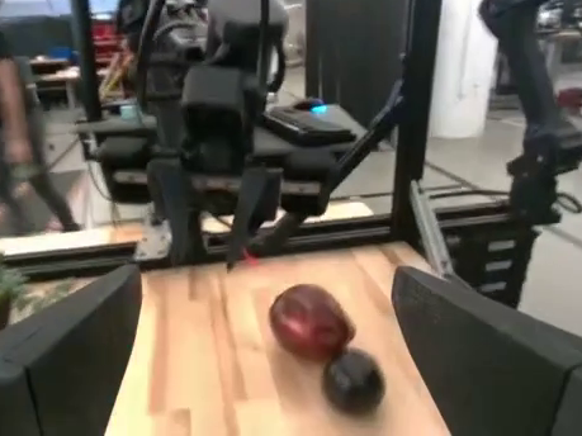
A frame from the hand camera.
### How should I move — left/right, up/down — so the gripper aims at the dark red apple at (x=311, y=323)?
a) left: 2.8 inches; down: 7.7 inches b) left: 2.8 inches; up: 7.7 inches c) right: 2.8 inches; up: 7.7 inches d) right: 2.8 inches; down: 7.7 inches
d)

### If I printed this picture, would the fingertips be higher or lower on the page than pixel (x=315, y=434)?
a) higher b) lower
a)

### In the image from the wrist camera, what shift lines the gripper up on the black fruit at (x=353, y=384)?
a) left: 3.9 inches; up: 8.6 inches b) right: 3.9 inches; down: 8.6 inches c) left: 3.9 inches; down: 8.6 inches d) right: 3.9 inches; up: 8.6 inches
b)

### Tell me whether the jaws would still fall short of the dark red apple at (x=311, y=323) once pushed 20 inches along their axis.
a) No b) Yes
a)

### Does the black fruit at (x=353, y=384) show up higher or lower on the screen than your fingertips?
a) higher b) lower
b)

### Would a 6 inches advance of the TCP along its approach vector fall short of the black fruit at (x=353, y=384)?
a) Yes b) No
a)

